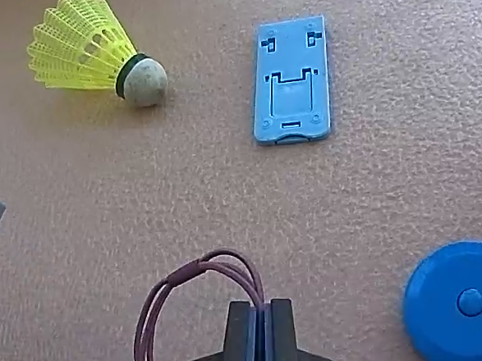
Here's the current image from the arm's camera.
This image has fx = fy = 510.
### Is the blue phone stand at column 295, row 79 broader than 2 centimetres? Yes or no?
Yes

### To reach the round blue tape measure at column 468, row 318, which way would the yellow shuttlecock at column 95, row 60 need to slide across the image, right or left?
Right

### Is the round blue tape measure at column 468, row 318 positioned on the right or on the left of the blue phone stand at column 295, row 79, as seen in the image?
Right

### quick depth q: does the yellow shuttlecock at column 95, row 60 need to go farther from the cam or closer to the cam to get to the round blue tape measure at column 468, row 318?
Closer

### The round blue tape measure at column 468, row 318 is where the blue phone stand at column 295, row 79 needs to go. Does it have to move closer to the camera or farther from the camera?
Closer

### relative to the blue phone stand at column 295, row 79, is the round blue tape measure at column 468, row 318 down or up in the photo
Down

